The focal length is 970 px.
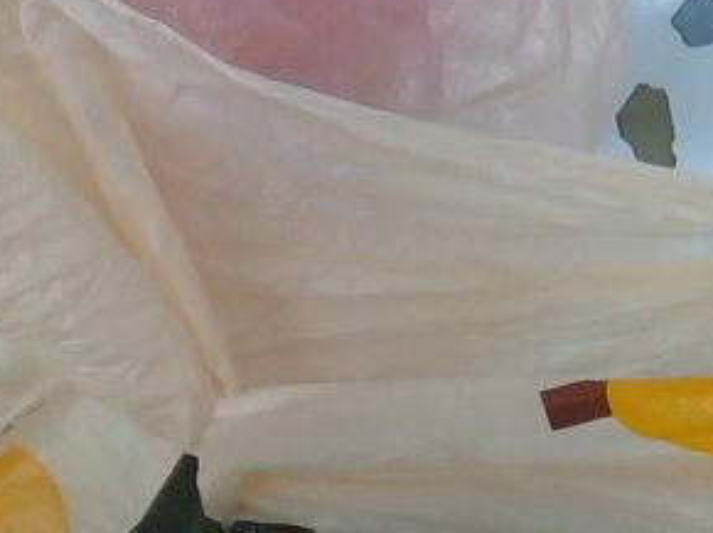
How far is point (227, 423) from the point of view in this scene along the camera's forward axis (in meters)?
0.113

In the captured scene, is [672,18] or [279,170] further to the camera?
[672,18]

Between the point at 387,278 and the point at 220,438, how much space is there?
0.044 metres

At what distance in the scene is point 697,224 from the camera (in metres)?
0.144

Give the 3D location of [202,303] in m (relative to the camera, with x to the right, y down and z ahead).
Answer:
(-0.021, 0.005, 0.133)

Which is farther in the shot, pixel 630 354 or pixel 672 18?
pixel 672 18

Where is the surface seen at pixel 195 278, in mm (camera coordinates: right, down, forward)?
(-23, 2, 133)

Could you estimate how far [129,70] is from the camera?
139 mm

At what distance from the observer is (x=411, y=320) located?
144 millimetres

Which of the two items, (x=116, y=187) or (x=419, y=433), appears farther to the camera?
(x=116, y=187)

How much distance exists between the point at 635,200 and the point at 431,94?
67 mm

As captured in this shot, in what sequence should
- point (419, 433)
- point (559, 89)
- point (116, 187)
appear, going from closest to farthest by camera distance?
point (419, 433) < point (116, 187) < point (559, 89)

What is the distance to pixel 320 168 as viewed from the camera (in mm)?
146

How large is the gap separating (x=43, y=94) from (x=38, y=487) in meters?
0.114

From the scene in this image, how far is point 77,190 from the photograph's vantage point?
0.438ft

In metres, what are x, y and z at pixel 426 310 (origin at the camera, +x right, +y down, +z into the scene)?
(0.010, 0.007, 0.144)

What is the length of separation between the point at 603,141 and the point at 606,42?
0.021 metres

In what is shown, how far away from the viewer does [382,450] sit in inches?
4.32

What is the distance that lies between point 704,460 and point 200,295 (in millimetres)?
66

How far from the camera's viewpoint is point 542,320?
14.2 cm

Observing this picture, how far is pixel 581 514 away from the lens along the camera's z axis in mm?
114

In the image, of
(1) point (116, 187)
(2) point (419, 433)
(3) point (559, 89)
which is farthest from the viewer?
(3) point (559, 89)
